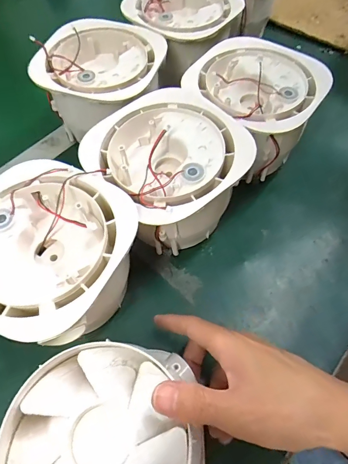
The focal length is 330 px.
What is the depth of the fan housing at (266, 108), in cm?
40.1
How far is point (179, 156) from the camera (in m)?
0.294
